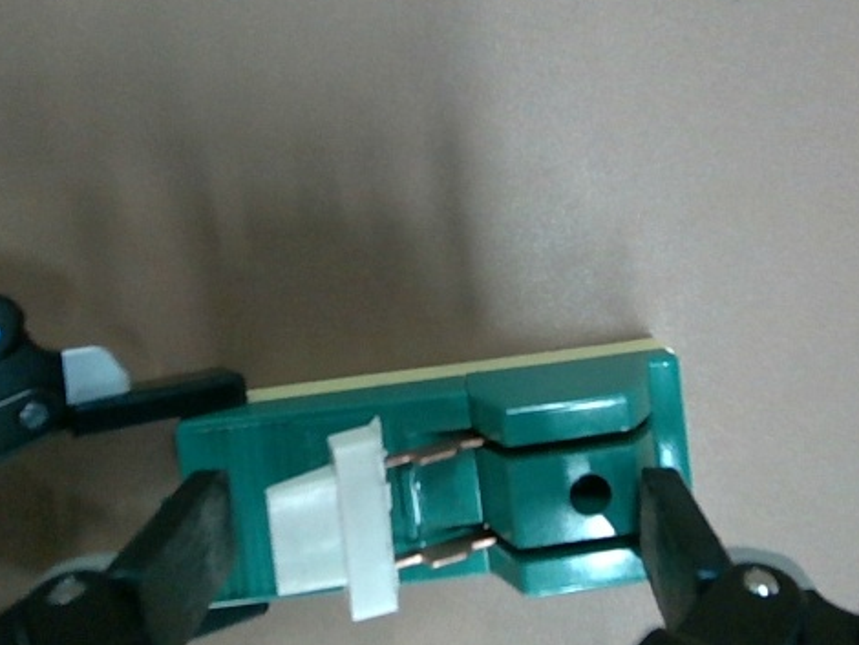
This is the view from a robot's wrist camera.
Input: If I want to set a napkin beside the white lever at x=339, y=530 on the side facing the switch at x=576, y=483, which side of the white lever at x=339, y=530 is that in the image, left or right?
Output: right
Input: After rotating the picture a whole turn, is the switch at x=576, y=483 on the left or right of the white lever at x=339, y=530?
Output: right
